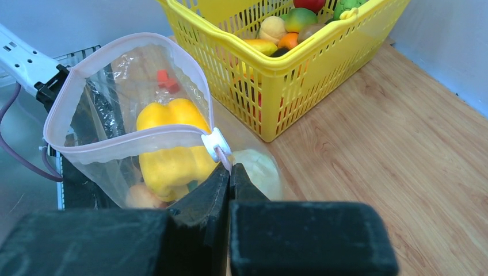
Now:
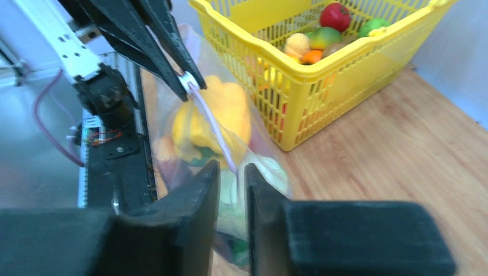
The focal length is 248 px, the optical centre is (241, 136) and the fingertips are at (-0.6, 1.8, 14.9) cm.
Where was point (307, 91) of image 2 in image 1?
[280, 83]
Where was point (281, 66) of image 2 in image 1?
[250, 60]
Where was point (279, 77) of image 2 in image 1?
[250, 70]
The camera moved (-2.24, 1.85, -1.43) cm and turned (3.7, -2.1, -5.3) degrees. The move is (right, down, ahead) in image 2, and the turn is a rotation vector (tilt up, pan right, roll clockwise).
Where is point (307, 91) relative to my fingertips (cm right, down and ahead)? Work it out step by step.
Match in image 1: (280, 83)
Lens distortion: small
Corrected for the turn = (280, 83) rotated by (-3.7, 2.1, 5.3) degrees = (293, 103)
Parallax in x = 293 - 307 = -14 px
Pixels from centre = 293 - 241 = 52 px
Depth = (focal length * move right - pixels from centre * move ahead) / parallax = (248 * (-2.24) - 52 * (-1.43)) / (-14) = (-555.52 - (-74.36)) / (-14) = -481.16 / (-14) = 34.4 cm
Right of the camera = (x - centre x) * depth / focal length = (307 - 241) * 34.4 / 248 = 9.2 cm
Down from the camera = (y - centre y) * depth / focal length = (91 - 136) * 34.4 / 248 = -6.2 cm
From the fingertips = (right, down, depth) - fingertips = (9.2, -6.2, 34.4) - (-0.6, 1.8, 14.9) = (9.8, -8.0, 19.5) cm
Between the fingers? no
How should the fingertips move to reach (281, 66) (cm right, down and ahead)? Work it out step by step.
Match in image 1: (250, 60)
Lens distortion: small
Corrected for the turn = (250, 60) rotated by (-3.7, 2.1, 5.3) degrees = (265, 79)
Parallax in x = 265 - 281 = -16 px
Pixels from centre = 265 - 241 = 24 px
Depth = (focal length * move right - pixels from centre * move ahead) / parallax = (248 * (-2.24) - 24 * (-1.43)) / (-16) = (-555.52 - (-34.32)) / (-16) = -521.2 / (-16) = 32.6 cm
Right of the camera = (x - centre x) * depth / focal length = (281 - 241) * 32.6 / 248 = 5.3 cm
Down from the camera = (y - centre y) * depth / focal length = (66 - 136) * 32.6 / 248 = -9.2 cm
From the fingertips = (right, down, depth) - fingertips = (5.3, -9.2, 32.6) - (-0.6, 1.8, 14.9) = (5.9, -11.0, 17.7) cm
Between the fingers? no
